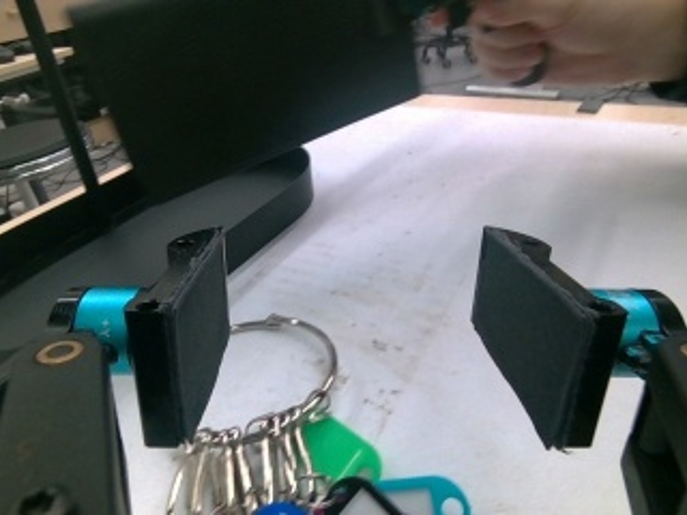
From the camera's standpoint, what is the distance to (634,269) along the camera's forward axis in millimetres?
279

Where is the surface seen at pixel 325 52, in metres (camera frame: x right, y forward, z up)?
(-0.011, 0.260, 0.115)

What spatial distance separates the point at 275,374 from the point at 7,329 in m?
0.180

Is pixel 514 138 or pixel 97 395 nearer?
pixel 97 395

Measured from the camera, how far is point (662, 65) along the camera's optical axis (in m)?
0.332

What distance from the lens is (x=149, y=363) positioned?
0.073 metres

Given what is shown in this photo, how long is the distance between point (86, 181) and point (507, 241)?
341 mm

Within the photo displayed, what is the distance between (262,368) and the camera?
9.23 inches

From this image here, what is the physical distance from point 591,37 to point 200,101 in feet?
0.835

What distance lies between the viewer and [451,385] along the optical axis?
0.218 meters

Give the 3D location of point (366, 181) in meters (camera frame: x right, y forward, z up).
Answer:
(0.019, 0.405, 0.066)

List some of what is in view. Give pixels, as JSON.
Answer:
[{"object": "ring", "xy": [286, 372]}]

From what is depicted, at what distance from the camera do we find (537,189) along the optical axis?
1.207 feet

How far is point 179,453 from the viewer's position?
0.646 ft

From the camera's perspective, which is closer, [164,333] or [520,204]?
[164,333]

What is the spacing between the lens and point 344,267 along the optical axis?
30.2 centimetres

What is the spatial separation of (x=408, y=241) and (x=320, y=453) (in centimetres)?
17.0

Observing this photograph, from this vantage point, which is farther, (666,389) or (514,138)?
(514,138)
